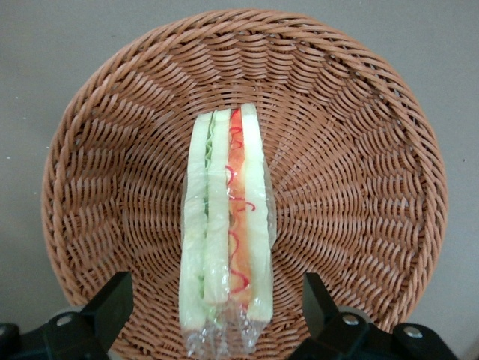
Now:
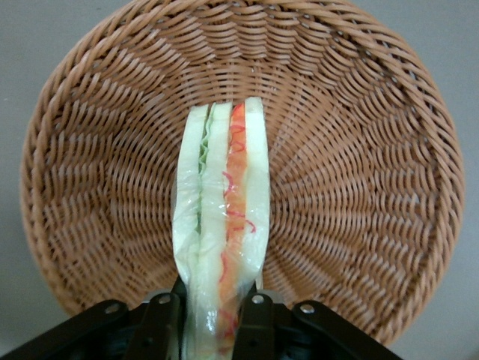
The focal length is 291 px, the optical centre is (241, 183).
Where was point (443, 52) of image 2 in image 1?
[423, 71]
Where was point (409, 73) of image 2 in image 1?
[393, 91]
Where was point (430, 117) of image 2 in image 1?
[414, 129]
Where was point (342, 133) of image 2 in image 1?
[336, 144]
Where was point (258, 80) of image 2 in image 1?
[259, 98]
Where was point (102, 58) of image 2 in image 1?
[121, 80]
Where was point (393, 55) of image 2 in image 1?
[379, 75]
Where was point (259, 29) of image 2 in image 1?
[260, 54]
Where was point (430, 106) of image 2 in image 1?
[414, 120]
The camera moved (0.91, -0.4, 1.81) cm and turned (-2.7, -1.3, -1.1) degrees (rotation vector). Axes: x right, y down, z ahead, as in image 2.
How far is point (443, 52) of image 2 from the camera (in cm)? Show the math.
Same point in image 1: (423, 71)
Lens distortion: small
Corrected for the turn = (423, 71) rotated by (2.7, 1.3, 1.1) degrees = (438, 57)
Shift in x = 438 - 443 = -5 px, too small to triangulate
Estimated depth ≈ 21.9 cm
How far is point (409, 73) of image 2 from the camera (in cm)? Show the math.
Same point in image 1: (393, 91)
Lens distortion: small
Corrected for the turn = (393, 91) rotated by (2.7, 1.3, 1.1) degrees = (406, 78)
Shift in y = 78 - 73 = 5 px, too small to triangulate
Estimated depth ≈ 17.0 cm
